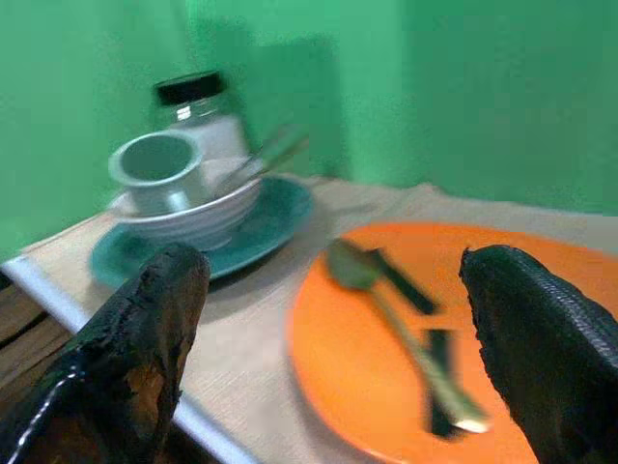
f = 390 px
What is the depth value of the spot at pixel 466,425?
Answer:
About 196 mm from the camera.
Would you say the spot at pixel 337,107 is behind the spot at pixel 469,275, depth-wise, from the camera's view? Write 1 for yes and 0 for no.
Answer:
1
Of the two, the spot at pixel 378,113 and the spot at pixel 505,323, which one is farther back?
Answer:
I think the spot at pixel 378,113.
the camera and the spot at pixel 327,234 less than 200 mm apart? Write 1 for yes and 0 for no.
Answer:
0
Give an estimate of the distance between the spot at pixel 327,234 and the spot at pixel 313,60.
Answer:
About 211 mm, straight-line.
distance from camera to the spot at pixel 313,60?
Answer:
453 mm or so.
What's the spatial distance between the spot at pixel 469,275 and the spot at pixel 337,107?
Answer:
I get 394 mm.
